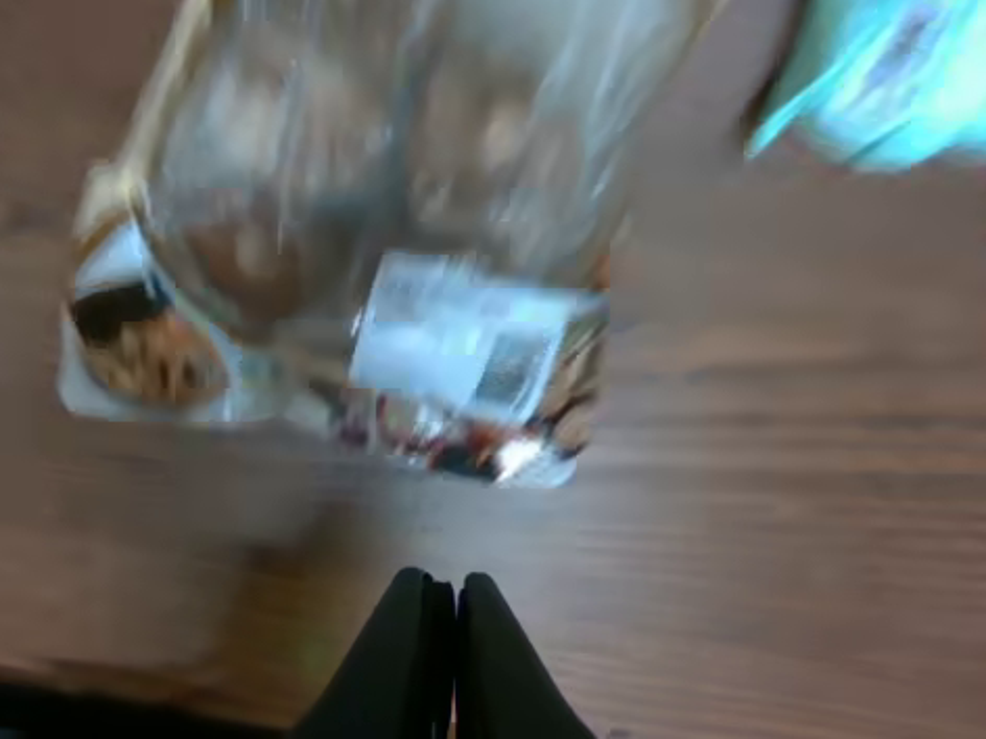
- Quick one: fingertip distance to the barcode at pixel 506,385?
- Distance is 8.6 cm.
